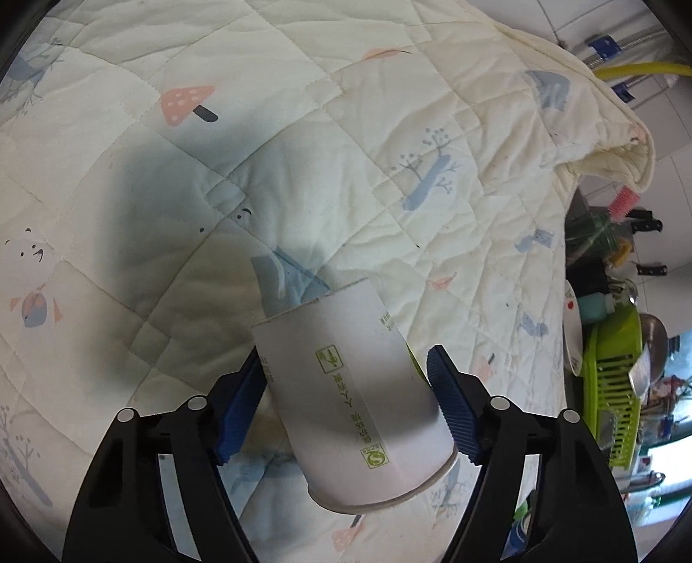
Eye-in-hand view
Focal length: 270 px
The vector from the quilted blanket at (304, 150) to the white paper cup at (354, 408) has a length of 5 in.
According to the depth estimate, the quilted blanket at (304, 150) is 5 in from the camera.
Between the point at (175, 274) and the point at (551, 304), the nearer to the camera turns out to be the point at (175, 274).
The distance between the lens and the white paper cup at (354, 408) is 3 in.
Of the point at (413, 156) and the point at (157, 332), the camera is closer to the point at (157, 332).
